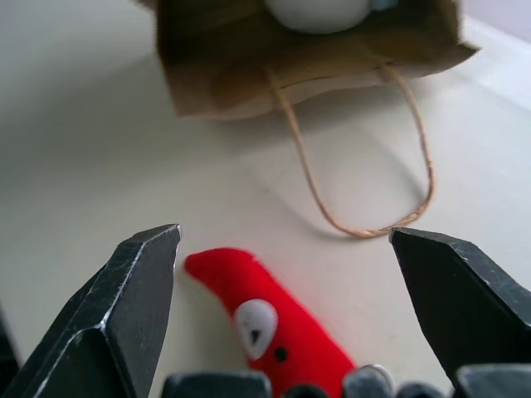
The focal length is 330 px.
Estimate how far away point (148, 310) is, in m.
0.07
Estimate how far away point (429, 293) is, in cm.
8.3
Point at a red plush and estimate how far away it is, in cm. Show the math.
Pixel: (286, 344)
Endpoints: (243, 345), (295, 300)
Size in the image = √((295 - 243)² + (345 - 300)²) = 69 px
True size ≈ 3.1 cm
Depth = focal length × true size / size in the image = 330 × 3.1 / 69 = 14.8 cm
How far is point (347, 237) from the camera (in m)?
0.18
